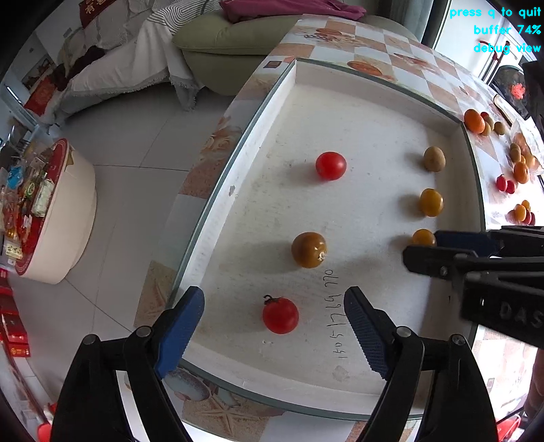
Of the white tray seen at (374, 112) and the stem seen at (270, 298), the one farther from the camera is the white tray.
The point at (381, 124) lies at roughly 0.174 m from the camera.
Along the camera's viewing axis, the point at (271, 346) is 0.123 m out.
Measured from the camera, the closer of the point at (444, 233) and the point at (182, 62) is the point at (444, 233).
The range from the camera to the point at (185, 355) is 0.106 m.
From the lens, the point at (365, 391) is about 0.108 m away.
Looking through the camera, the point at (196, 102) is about 0.982 m away.
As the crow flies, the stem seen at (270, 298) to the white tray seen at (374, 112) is 0.209 m.
